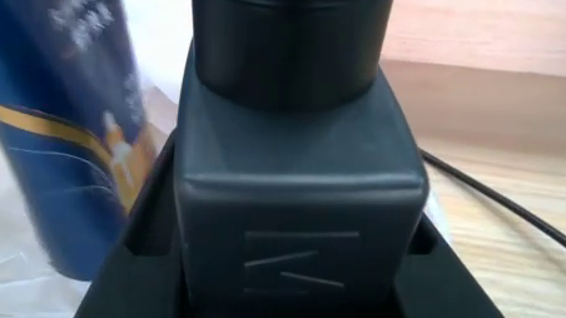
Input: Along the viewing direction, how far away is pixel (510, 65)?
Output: ~382 mm.
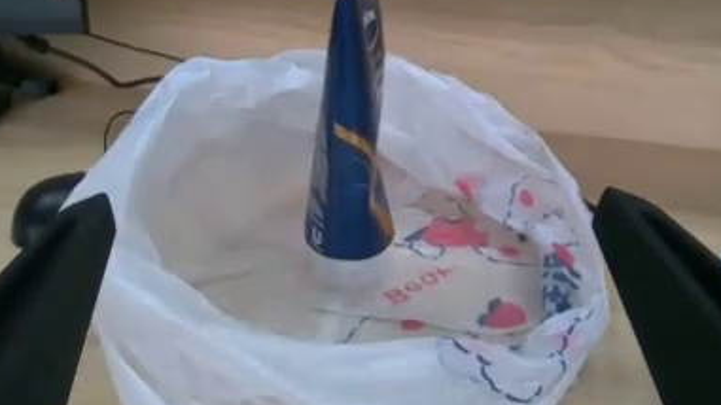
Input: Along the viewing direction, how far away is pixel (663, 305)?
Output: ~102 mm.
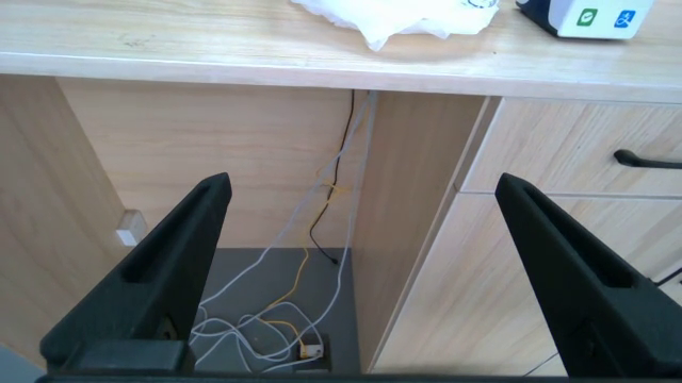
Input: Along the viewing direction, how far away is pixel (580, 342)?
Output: ~87 mm.
